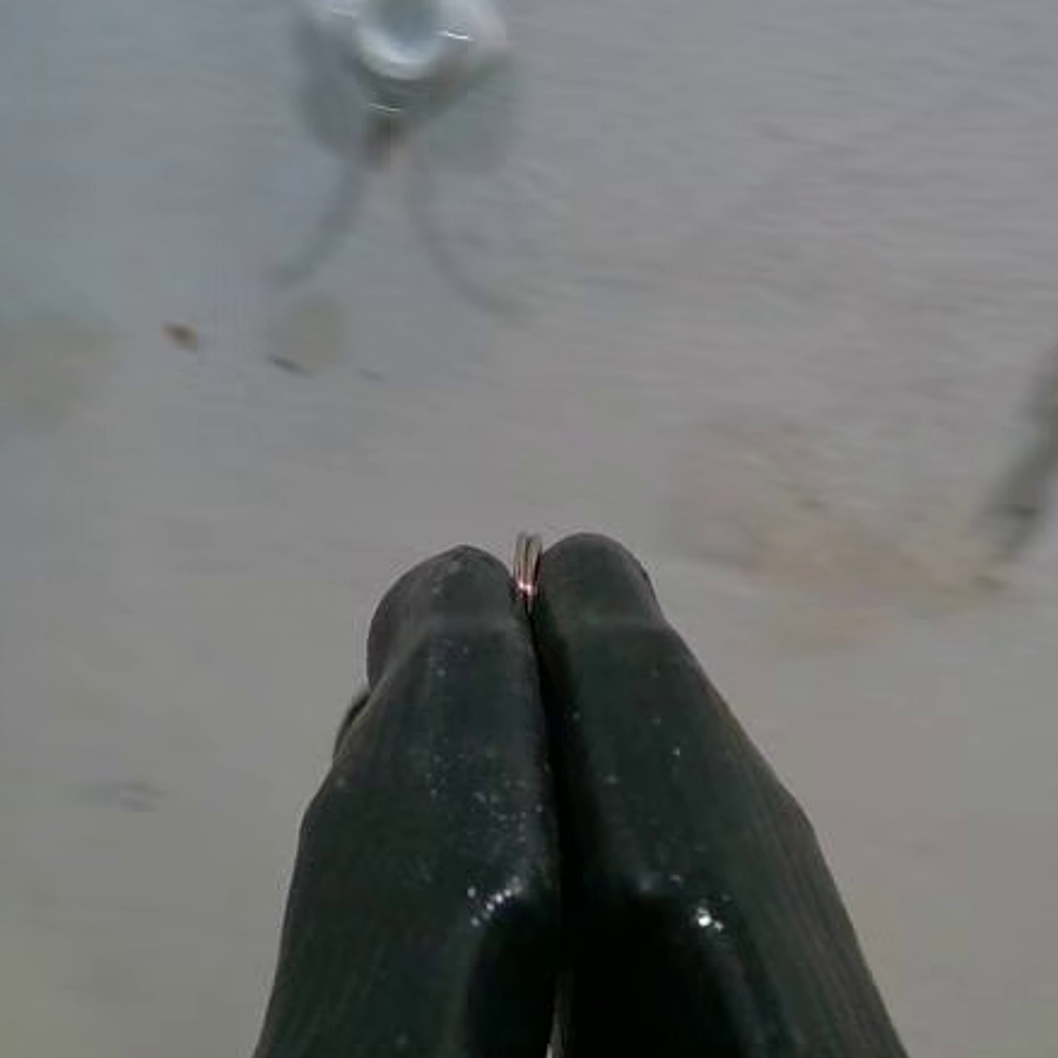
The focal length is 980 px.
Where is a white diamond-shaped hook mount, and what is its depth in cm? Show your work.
Location: (415, 25)
Edges: (321, 31), (504, 31)
Apparent size = 504 - 321 = 183 px
True size ≈ 5.4 cm
Depth = focal length × true size / apparent size = 980 × 5.4 / 183 = 28.9 cm
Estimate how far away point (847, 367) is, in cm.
31.0
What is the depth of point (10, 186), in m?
0.31
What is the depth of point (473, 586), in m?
0.08
